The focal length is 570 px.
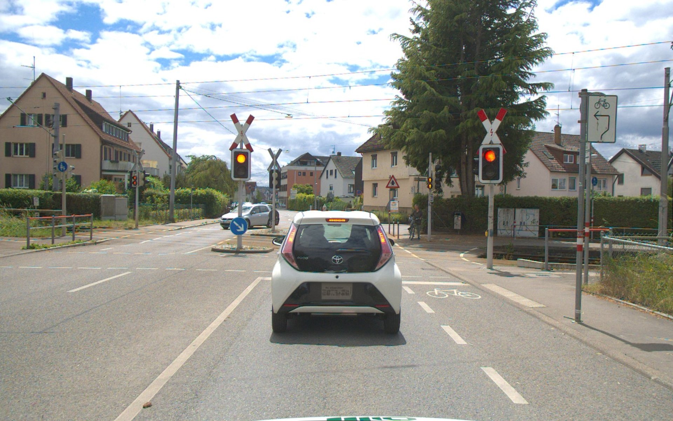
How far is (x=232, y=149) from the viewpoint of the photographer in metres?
18.9

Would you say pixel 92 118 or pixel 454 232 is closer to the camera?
pixel 454 232

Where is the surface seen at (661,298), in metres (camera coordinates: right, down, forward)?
(5.06, 1.37, 8.96)

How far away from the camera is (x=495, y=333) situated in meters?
7.06

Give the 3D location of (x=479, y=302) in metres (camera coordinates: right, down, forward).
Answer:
(2.30, 1.52, 9.49)

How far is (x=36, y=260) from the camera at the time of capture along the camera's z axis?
50.4ft

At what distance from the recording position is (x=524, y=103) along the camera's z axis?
2792cm

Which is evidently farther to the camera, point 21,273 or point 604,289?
point 21,273

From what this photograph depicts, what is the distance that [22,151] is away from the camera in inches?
2248

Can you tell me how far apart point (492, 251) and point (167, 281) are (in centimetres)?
1561

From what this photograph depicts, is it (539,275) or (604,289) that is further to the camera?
(539,275)

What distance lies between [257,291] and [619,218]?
22119 mm

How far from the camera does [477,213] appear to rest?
96.9 ft

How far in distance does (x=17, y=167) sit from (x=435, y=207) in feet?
142

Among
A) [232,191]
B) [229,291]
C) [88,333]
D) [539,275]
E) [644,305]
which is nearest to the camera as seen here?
[88,333]

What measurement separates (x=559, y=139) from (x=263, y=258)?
55566mm

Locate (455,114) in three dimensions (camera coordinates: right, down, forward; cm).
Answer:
(620, -484, 3104)

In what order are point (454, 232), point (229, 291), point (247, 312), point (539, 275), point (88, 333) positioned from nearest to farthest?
point (88, 333)
point (247, 312)
point (229, 291)
point (539, 275)
point (454, 232)

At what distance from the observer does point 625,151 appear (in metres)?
72.3

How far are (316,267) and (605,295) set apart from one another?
19.6 ft

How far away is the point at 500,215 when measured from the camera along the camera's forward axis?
2861cm

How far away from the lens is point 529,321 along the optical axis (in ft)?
26.0

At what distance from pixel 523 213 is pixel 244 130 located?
15.6 metres
